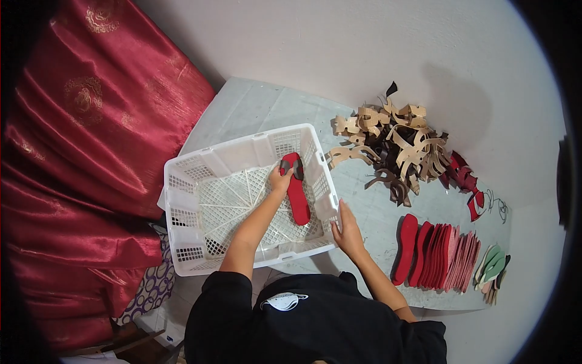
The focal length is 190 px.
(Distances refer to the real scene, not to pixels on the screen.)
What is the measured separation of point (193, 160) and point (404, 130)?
2.384 feet

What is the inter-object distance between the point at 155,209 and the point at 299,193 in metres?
0.613

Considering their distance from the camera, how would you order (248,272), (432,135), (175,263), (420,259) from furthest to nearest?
(432,135)
(420,259)
(175,263)
(248,272)

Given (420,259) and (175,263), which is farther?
(420,259)

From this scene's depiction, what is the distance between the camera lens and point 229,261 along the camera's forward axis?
315 mm

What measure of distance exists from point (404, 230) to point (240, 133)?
2.319 ft

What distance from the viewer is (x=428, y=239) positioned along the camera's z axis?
51.9cm

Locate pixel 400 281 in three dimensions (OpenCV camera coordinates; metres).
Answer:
(0.416, 0.357, 0.512)

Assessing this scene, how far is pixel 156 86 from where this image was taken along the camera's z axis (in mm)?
539

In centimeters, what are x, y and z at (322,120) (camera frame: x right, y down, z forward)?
(14.2, -24.2, 69.6)

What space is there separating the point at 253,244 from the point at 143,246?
65.3 cm

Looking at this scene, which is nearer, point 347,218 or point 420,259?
point 347,218

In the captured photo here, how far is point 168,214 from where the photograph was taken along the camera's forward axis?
0.460 meters

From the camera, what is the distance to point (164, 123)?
2.075ft

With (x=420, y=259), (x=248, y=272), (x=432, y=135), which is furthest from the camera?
(x=432, y=135)

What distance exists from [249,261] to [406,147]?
563mm

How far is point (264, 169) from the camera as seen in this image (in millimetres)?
655

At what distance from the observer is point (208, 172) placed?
622 millimetres

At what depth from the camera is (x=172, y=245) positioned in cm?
43.0

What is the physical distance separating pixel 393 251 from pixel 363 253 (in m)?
0.288

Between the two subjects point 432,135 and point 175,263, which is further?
point 432,135

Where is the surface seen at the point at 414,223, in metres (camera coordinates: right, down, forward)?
(0.462, 0.146, 0.545)

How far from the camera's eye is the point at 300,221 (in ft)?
1.912
